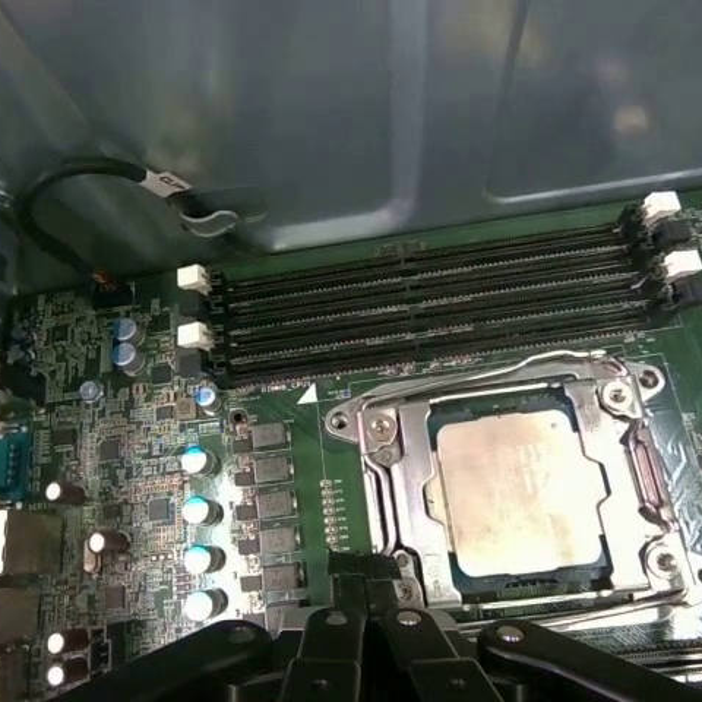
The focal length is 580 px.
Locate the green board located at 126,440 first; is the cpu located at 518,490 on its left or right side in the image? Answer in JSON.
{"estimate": "right"}
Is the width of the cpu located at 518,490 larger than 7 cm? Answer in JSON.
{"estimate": false}
